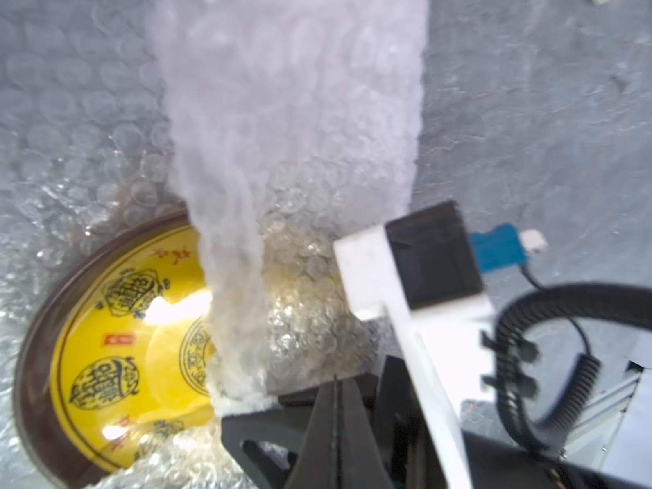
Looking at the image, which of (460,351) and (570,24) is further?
(570,24)

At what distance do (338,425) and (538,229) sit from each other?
0.241 metres

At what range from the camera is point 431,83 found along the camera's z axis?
0.490 feet

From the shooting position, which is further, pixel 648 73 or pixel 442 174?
pixel 648 73

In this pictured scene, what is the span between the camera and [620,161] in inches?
9.95

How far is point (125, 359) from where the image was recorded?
0.390ft

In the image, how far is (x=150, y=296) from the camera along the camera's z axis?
11.7cm

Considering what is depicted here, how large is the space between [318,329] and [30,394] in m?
0.117

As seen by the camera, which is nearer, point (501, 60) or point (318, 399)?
point (318, 399)

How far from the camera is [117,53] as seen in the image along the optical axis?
97 mm

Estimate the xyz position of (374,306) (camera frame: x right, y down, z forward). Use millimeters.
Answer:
(16, 19, 92)

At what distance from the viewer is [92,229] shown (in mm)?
108

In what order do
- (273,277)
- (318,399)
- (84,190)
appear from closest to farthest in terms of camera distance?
(318,399) < (84,190) < (273,277)

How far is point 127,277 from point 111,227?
2.0 centimetres

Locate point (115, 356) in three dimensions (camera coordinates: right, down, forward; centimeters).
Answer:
(-8.9, 4.4, 11.7)

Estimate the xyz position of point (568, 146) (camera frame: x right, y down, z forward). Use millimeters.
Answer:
(192, -73, 215)

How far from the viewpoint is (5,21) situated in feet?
0.277

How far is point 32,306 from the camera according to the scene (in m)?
0.107

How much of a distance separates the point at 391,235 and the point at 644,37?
305 millimetres

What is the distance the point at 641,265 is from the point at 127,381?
0.535 meters

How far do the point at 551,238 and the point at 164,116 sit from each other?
0.971ft

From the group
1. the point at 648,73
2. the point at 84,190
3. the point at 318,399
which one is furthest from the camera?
the point at 648,73

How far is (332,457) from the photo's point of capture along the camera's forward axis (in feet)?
0.211
